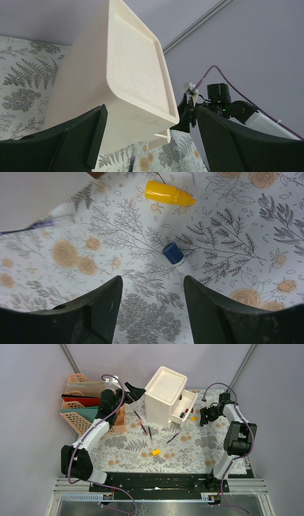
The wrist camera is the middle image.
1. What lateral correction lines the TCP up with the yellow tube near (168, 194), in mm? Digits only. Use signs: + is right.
+18
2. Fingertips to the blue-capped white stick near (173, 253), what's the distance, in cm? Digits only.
6.0
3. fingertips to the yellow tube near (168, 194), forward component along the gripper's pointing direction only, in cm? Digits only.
9.2
